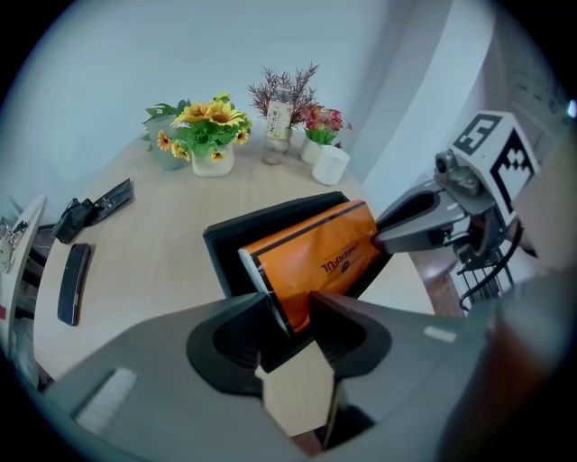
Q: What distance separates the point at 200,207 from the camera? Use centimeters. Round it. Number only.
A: 25
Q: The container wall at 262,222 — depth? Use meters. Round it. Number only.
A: 0.15
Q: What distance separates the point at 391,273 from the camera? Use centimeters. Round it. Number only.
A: 26
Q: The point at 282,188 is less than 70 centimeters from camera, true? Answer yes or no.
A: Yes
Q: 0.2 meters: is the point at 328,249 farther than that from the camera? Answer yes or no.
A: No
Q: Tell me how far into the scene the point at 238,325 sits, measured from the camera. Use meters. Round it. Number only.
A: 0.06
